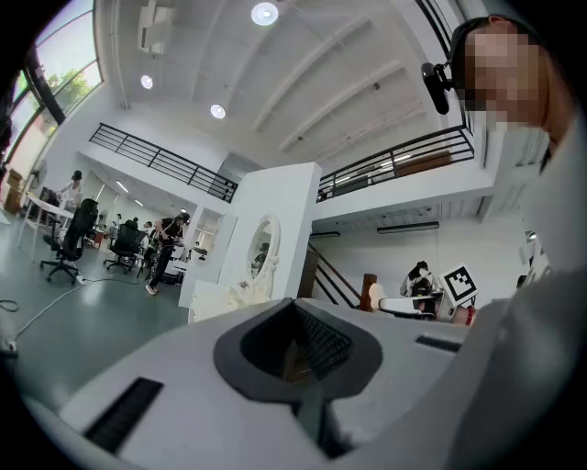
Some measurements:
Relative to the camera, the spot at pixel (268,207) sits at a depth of 1.58 metres.
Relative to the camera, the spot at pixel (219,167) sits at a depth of 4.44 metres.
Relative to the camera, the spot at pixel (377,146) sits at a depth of 4.04 metres.
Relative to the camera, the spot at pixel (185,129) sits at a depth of 3.58 metres.
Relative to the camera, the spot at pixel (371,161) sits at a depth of 2.84 metres.
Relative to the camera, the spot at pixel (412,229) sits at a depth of 2.31 metres.
